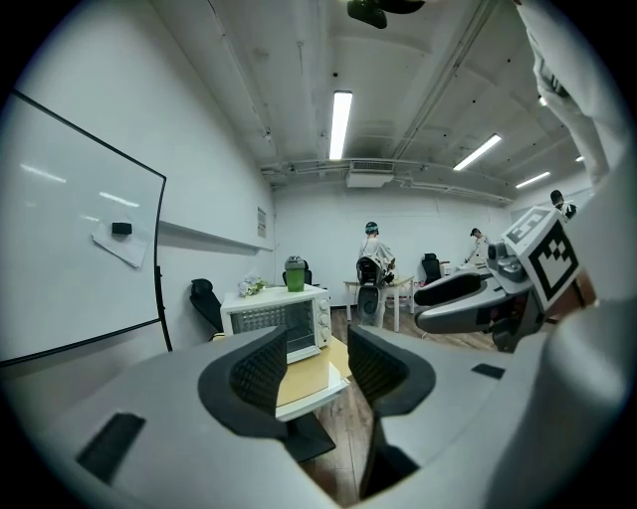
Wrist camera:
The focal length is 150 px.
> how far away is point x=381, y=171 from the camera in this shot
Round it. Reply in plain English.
Roughly 2.8 m.
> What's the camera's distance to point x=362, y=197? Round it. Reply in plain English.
I'd estimate 3.5 m.
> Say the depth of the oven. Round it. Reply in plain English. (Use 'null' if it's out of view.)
Looks like 0.8 m.
